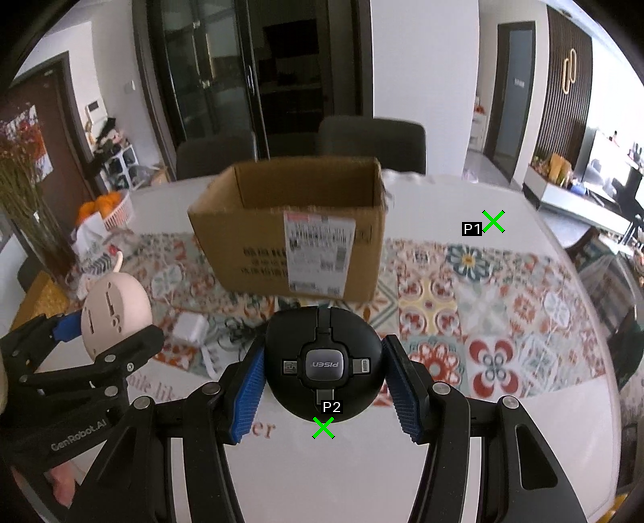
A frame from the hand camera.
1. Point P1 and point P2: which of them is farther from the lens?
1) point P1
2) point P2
1
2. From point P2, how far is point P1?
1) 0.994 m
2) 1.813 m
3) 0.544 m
3
